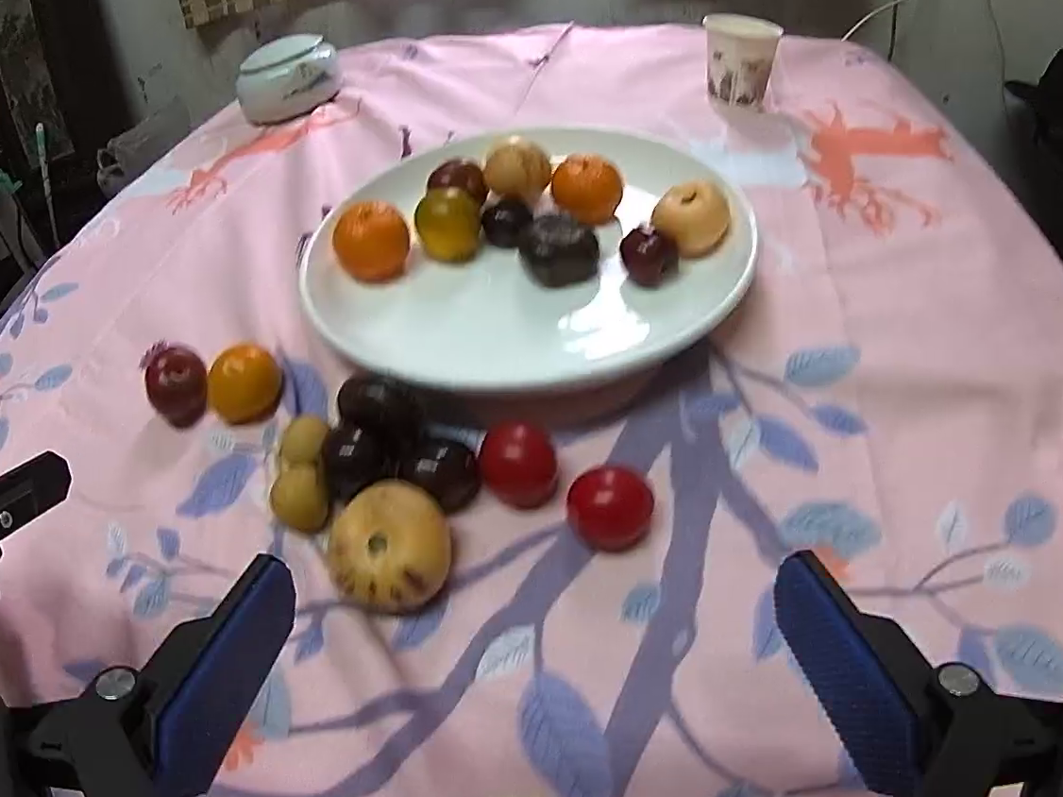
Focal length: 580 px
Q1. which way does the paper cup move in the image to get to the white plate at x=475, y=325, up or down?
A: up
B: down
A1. B: down

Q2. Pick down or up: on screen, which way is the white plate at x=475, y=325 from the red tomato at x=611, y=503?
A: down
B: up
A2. B: up

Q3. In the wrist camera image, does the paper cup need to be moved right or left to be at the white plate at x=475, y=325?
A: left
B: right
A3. A: left

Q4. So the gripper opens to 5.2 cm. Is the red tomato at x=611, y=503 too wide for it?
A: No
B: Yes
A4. A: No

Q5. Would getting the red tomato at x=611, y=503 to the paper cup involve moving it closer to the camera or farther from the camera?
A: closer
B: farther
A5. B: farther

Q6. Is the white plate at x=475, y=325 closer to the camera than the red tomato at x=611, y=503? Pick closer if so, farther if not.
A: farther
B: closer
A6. A: farther

